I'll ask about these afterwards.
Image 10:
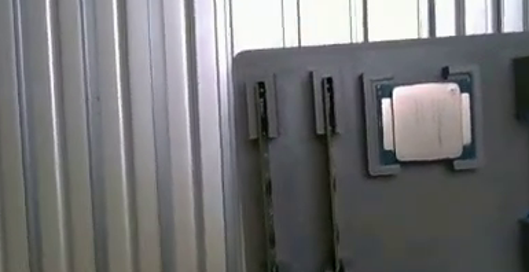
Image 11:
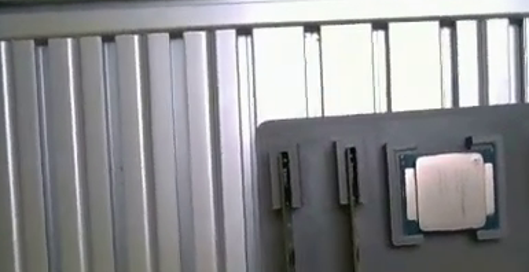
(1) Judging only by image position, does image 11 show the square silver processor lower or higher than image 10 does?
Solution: lower
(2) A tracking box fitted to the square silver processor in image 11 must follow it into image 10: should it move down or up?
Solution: up
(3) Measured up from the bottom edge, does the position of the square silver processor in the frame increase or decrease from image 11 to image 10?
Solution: increase
